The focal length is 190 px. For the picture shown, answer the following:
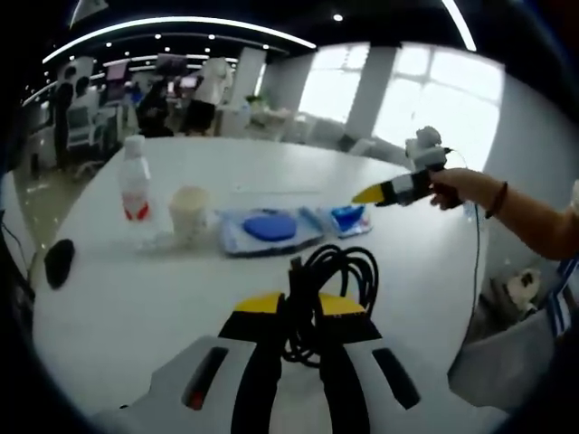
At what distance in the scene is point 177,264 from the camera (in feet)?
0.78

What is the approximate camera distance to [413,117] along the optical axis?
2008mm

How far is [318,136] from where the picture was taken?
237.0 centimetres

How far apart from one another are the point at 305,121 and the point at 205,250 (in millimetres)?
3225

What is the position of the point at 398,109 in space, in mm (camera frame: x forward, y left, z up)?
(2176, -1437, 1452)

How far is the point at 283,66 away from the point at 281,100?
1219 millimetres

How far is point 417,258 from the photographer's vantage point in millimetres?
414

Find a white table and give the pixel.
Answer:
[118,298]

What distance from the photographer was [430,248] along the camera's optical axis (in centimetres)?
47.6

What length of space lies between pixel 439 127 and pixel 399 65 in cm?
118.1

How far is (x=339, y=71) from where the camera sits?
2962mm

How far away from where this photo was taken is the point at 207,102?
1.96 meters

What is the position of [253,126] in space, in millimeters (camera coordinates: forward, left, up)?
(3027, 753, 1481)

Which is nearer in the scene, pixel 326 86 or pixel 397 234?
pixel 397 234

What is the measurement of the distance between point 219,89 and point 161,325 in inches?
103.70

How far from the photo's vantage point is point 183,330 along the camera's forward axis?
6.42 inches

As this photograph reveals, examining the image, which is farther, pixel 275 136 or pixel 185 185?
pixel 275 136

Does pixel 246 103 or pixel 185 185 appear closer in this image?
pixel 185 185
